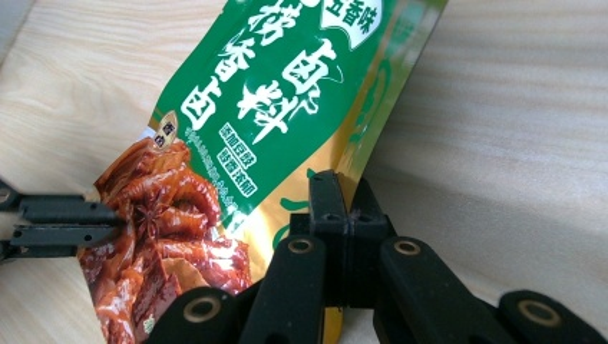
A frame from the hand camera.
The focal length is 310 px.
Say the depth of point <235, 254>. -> Estimated at 11.7 centimetres.
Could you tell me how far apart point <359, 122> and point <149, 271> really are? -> Around 11.9 centimetres.
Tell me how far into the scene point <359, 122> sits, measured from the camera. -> 9.6 centimetres.
